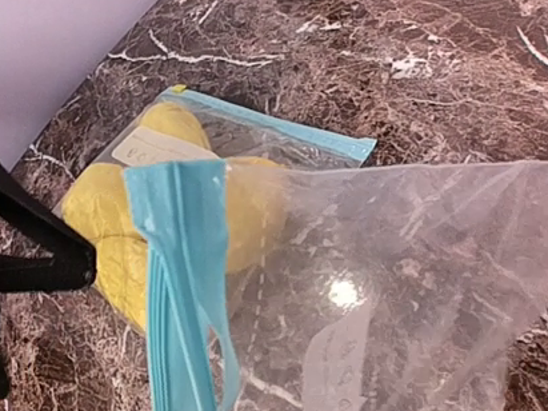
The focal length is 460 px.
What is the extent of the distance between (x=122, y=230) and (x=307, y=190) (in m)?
0.130

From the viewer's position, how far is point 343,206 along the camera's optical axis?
0.952 feet

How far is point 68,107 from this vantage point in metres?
0.544

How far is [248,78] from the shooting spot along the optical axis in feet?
1.313

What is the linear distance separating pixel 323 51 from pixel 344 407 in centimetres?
27.9

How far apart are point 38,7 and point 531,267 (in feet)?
1.971

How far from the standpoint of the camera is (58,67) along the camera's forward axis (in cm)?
55.3

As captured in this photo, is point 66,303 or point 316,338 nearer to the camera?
point 316,338

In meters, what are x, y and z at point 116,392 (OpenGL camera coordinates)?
(-0.113, -0.137, -0.299)

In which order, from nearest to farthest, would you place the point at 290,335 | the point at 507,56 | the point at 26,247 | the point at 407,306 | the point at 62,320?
the point at 407,306, the point at 290,335, the point at 507,56, the point at 62,320, the point at 26,247

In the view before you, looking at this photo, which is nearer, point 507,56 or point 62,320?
point 507,56

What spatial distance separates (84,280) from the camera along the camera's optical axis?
13.5 cm

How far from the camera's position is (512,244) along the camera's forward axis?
0.234 metres

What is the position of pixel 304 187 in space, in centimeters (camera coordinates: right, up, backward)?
(2.0, 1.2, -30.2)

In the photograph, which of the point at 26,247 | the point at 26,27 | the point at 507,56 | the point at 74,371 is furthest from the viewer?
the point at 26,27

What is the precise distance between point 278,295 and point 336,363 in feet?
0.194

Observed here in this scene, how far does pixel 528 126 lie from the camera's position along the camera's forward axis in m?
0.263

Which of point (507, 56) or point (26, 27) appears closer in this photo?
point (507, 56)

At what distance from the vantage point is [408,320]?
0.240 meters

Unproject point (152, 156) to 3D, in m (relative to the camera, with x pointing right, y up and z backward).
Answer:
(-0.083, 0.034, -0.307)

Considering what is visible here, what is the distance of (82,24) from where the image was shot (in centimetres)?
54.7

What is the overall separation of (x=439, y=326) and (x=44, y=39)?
0.566 m

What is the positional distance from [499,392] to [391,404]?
0.058 metres
